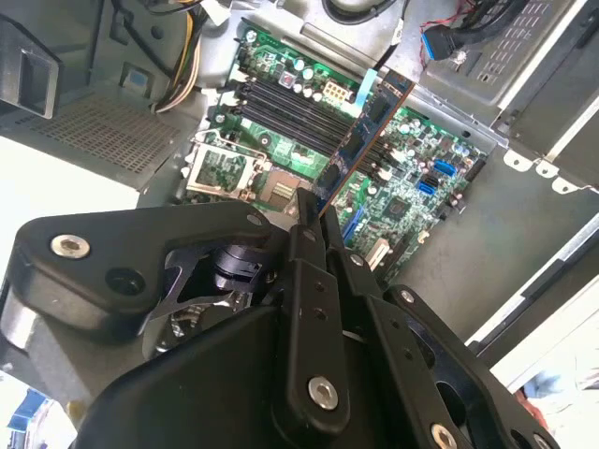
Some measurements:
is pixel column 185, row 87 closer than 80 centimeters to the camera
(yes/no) Yes.
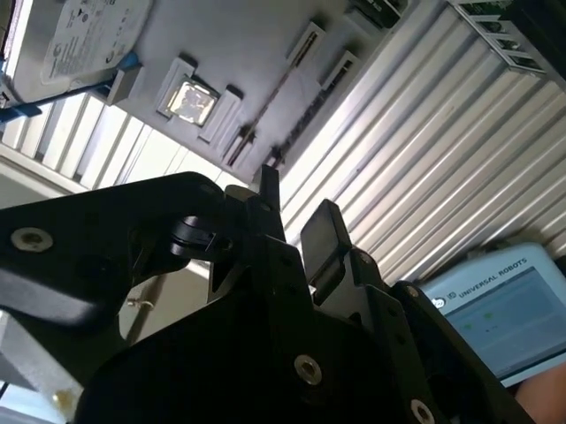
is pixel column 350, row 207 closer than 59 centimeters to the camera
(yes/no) Yes.
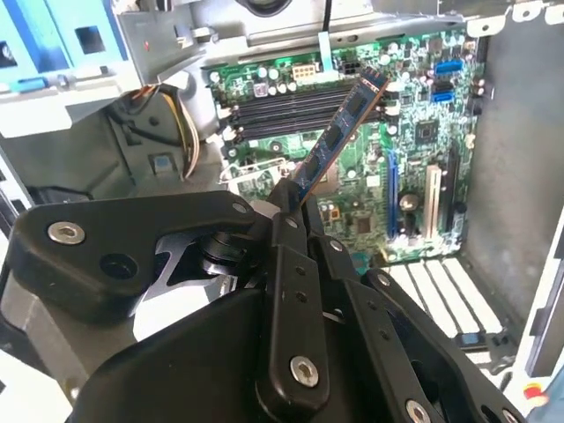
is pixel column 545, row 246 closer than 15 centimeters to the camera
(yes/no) No.
